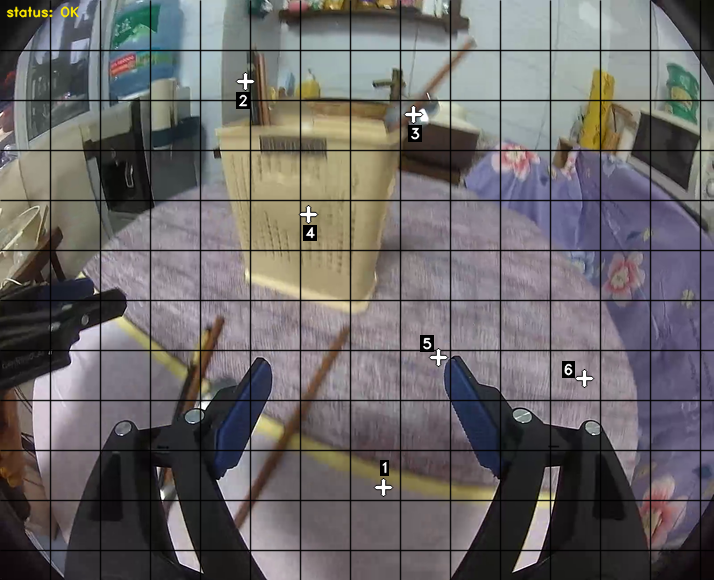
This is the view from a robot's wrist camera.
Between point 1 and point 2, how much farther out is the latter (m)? roughly 0.616 m
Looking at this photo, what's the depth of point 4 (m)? roughly 0.197 m
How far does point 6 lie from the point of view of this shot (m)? roughly 0.193 m
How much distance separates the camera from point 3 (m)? roughly 0.171 m
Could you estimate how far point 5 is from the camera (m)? roughly 0.219 m
